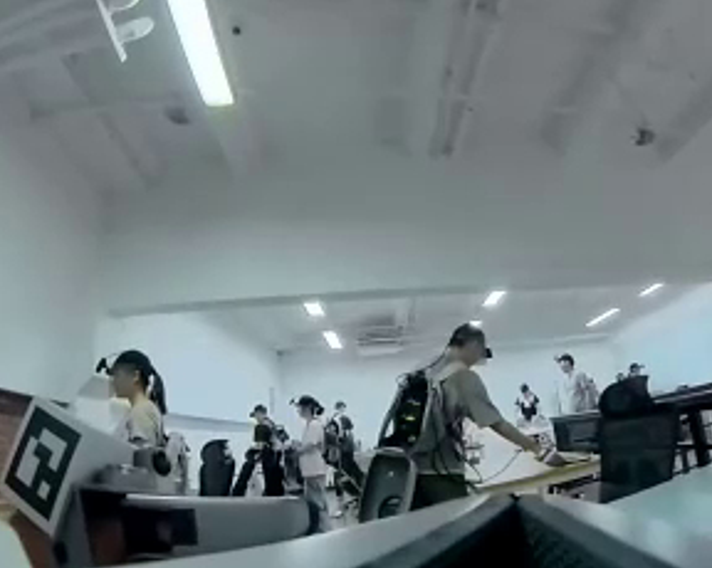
How much depth separates pixel (668, 455) from pixel (508, 228), in metres? Roughly is fine. Reply in plain English. Estimated 2.0 m.
Can you tell how far pixel (334, 107) is from the camera, in metres? Roughly is fine. Reply in plain English. Around 2.9 m.
depth of pixel (547, 80)
Answer in metres. Roughly is fine. Reply in plain English. Its depth is about 2.5 m.
